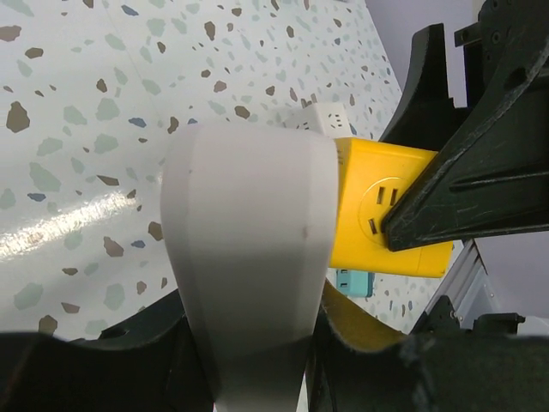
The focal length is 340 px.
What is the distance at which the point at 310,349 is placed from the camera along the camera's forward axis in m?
0.093

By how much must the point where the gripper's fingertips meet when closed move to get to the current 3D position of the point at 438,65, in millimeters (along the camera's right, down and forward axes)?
(100, -107, 44)

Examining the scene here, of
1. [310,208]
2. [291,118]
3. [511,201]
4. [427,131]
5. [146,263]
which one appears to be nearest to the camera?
[310,208]

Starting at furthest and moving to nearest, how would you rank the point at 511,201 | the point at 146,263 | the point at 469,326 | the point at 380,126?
the point at 469,326
the point at 380,126
the point at 146,263
the point at 511,201

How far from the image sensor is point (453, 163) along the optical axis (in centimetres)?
13.2

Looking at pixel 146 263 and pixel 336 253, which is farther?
pixel 146 263

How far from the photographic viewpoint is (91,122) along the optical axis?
0.291m

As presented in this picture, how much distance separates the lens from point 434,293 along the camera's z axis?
1.950 feet

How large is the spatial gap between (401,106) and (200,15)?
11.83 inches

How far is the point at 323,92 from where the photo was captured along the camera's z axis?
504mm

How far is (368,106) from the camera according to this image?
573 mm

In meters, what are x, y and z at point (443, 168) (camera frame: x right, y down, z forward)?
(0.066, -0.016, 0.133)

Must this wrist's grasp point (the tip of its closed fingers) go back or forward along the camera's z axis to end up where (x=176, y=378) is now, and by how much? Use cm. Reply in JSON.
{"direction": "back", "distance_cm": 7.6}

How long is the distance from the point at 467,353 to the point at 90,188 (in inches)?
12.15

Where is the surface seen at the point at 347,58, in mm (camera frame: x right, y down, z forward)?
(114, -253, 561)

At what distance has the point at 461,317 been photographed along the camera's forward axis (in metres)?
0.628

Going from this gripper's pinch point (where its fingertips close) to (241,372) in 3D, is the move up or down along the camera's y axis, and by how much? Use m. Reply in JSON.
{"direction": "down", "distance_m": 0.020}

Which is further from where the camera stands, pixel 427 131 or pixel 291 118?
pixel 291 118

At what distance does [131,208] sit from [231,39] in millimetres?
246

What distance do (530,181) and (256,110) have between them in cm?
32.9

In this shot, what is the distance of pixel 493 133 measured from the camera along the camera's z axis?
129 mm

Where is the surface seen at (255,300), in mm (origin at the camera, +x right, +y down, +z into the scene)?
(-5, 19, 70)

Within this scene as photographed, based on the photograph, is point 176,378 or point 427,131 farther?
point 427,131

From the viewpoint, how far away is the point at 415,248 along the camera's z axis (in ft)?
0.495

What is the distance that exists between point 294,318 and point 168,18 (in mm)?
385

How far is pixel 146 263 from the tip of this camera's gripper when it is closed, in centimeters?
18.9

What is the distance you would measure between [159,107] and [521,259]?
0.737 m
